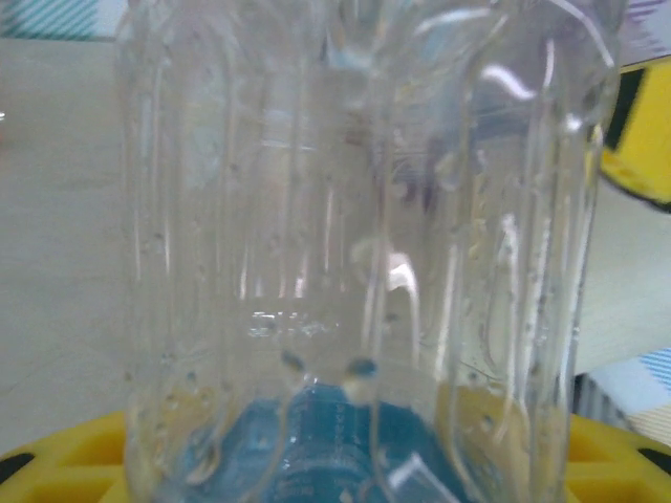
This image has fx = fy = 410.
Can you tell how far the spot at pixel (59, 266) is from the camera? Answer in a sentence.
From the lens, the spot at pixel (59, 266) is about 30.4 centimetres away.

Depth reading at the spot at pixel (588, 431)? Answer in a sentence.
The camera's distance to the spot at pixel (588, 431) comes out to 6.7 centimetres.

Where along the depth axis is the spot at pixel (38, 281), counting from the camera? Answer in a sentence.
The z-distance from the camera to the spot at pixel (38, 281) is 29.0 centimetres.

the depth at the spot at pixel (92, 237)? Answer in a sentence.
The estimated depth of the spot at pixel (92, 237) from the camera is 33.1 centimetres.

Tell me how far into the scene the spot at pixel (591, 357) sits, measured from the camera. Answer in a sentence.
The photo places the spot at pixel (591, 357) at a depth of 36.8 centimetres.

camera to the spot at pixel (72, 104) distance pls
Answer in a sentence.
Along the camera's viewing axis, the spot at pixel (72, 104) is 39.5 centimetres out.

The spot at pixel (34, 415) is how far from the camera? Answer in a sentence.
The spot at pixel (34, 415) sits 24.8 centimetres from the camera.

